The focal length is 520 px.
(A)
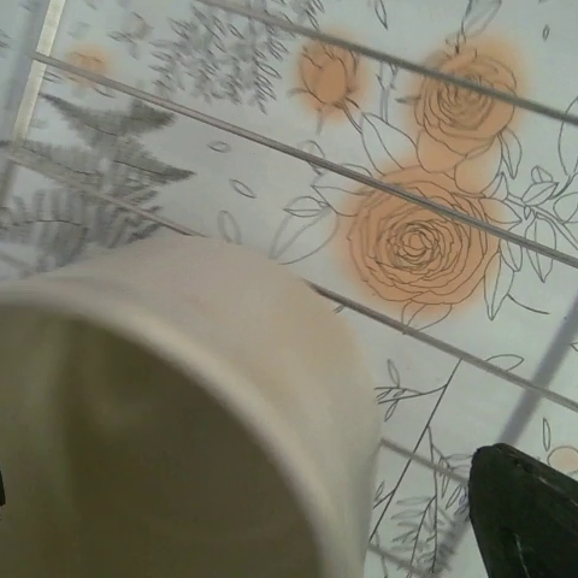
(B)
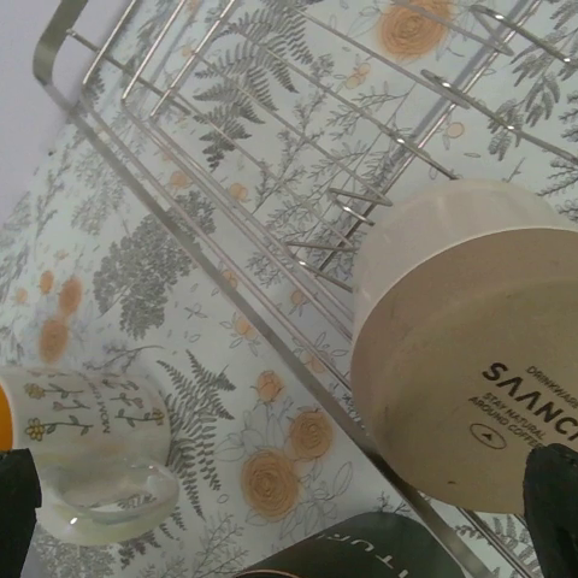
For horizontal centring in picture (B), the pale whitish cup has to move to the left.
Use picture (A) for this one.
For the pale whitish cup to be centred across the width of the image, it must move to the right.
